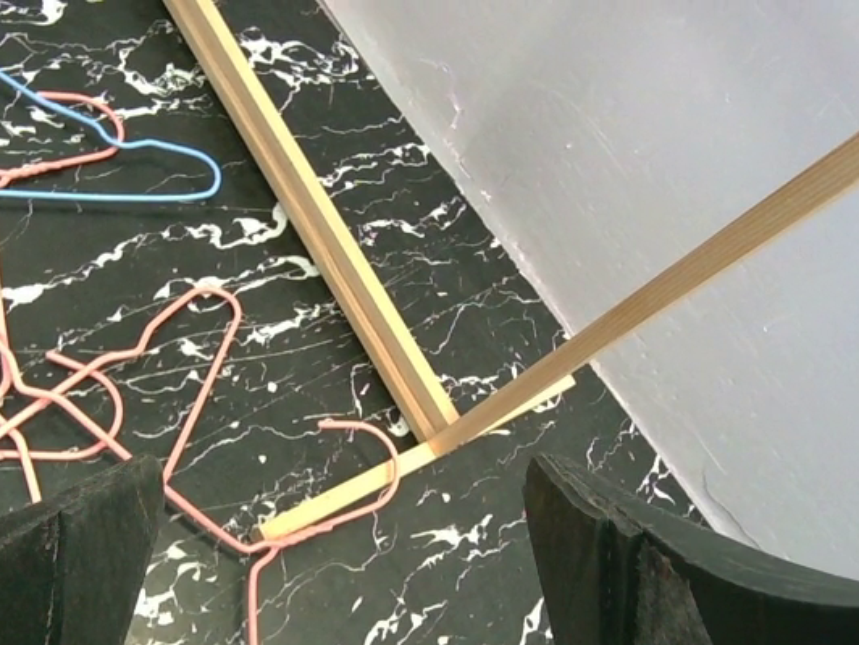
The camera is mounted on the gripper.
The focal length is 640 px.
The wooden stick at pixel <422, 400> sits 26 cm from the gripper's fingertips.
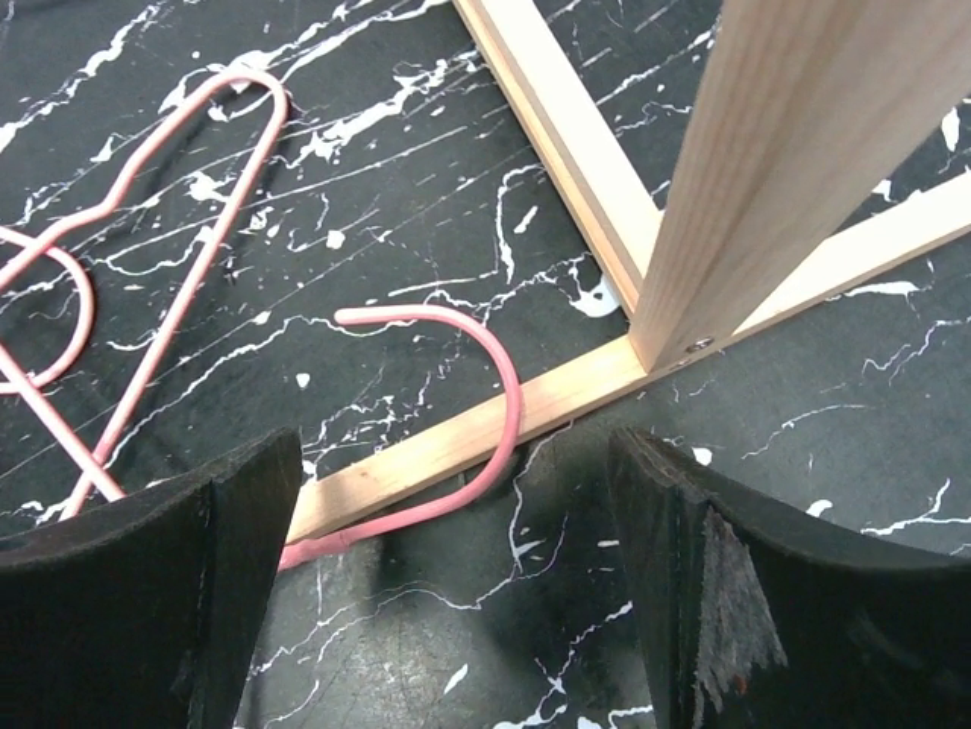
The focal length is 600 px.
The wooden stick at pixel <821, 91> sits 12 cm from the gripper's fingertips.
